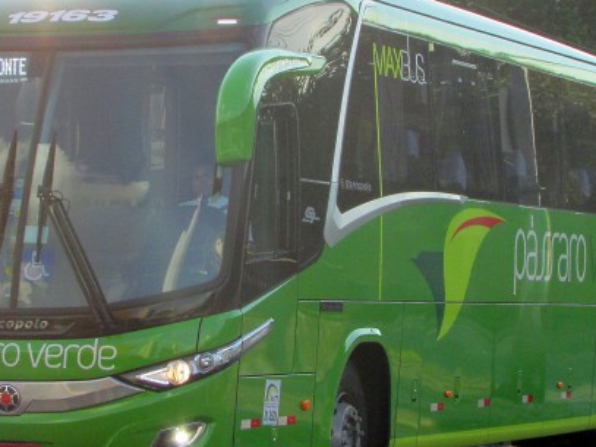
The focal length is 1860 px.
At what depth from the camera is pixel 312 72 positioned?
11.9 metres

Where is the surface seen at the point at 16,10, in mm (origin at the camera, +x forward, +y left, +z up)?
(11817, 1790, 1352)

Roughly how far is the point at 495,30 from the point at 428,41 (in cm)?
177

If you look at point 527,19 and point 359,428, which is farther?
point 527,19

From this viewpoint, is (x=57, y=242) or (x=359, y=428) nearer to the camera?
(x=57, y=242)

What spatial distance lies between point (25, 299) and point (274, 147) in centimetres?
183

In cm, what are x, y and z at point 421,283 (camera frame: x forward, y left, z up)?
(1400, -92, -45)

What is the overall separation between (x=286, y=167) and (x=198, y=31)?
1017mm

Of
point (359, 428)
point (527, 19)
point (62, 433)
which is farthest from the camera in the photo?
point (527, 19)

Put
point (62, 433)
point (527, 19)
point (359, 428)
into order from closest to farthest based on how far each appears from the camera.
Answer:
point (62, 433) → point (359, 428) → point (527, 19)

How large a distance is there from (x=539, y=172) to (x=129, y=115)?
6.33 metres

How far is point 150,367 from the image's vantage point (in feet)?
35.2

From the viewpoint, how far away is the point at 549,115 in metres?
17.1

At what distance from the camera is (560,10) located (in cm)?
5595

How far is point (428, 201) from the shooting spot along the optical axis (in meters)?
14.1

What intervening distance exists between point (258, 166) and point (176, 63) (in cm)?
80

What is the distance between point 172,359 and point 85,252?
2.72 ft

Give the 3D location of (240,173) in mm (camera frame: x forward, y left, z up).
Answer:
(11130, 342, 298)

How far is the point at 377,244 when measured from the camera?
13.2m

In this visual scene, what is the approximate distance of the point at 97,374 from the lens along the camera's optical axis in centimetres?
1074

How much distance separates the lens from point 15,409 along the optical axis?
1086 centimetres

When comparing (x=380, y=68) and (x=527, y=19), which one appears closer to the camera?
(x=380, y=68)

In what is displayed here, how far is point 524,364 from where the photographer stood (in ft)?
53.0
